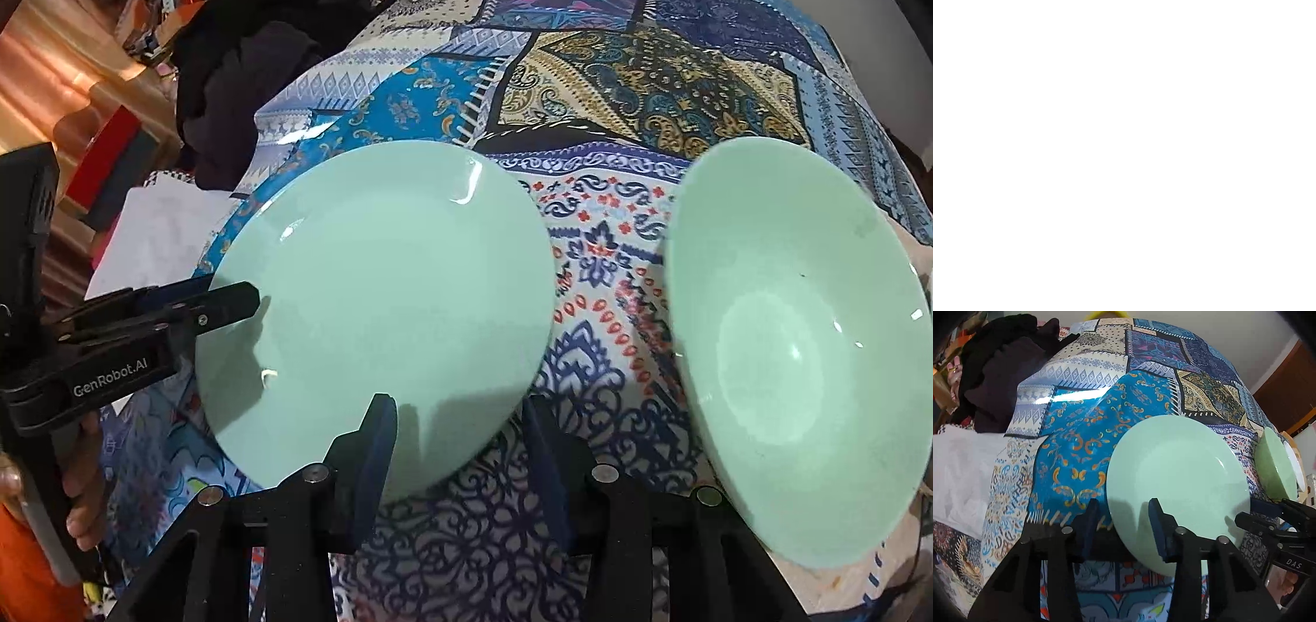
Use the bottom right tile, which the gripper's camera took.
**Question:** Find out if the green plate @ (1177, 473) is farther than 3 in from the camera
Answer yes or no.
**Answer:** yes

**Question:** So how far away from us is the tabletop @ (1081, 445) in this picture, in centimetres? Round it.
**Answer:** 15 cm

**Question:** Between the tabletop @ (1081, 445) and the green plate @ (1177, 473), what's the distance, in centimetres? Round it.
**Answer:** 11 cm

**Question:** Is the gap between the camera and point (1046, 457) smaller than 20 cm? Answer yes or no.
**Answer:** yes

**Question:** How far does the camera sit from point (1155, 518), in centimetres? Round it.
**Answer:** 10 cm

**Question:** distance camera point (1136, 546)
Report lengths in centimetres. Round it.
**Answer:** 10 cm

